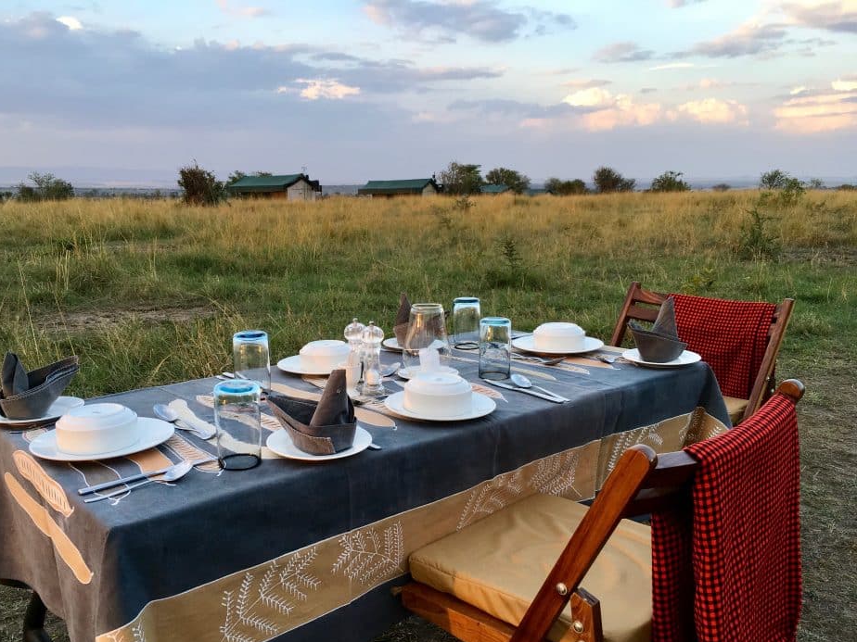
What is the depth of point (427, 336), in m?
1.929
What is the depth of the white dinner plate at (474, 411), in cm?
162.3
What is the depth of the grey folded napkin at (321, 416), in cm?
135.2
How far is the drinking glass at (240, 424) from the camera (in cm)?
135.4
